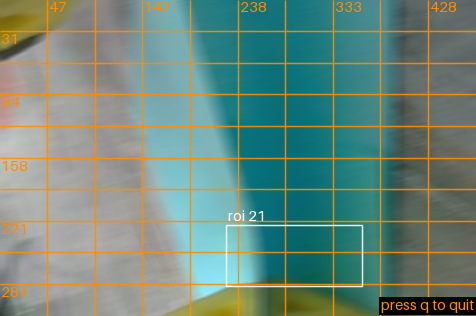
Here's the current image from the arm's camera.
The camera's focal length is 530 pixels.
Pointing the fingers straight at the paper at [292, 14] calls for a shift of 0.005 m right and 0.049 m up.
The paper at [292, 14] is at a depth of 0.087 m.
